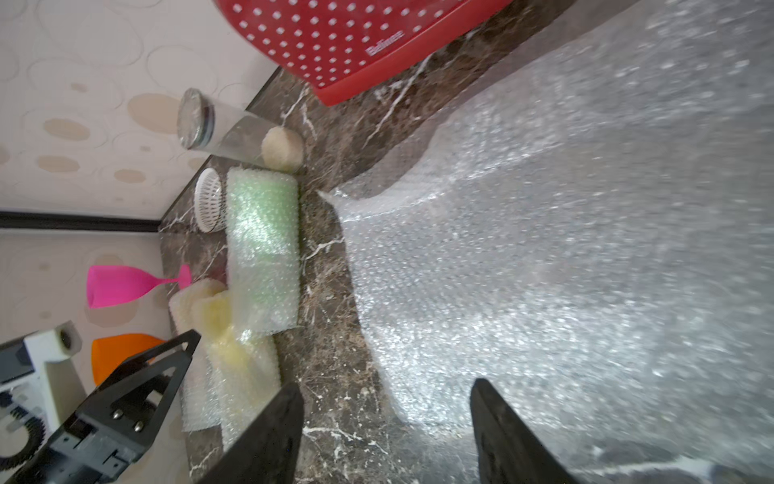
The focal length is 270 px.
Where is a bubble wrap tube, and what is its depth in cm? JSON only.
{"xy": [262, 194], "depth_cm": 37.9}
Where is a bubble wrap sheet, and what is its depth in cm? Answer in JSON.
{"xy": [562, 257], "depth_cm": 24.1}
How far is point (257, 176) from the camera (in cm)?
37.6
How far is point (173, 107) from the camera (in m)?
0.533
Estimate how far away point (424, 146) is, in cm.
32.0
